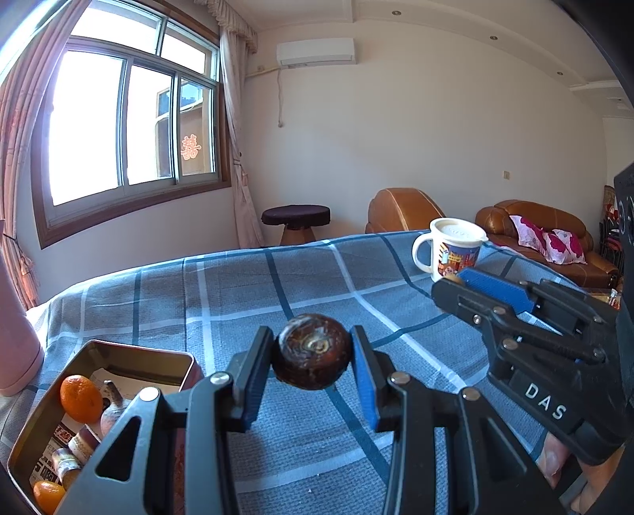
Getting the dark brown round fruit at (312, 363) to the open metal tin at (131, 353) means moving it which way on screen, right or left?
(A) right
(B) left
(B) left
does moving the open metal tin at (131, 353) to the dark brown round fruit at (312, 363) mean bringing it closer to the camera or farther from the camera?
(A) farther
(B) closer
(B) closer
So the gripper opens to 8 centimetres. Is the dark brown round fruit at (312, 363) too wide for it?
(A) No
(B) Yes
(A) No
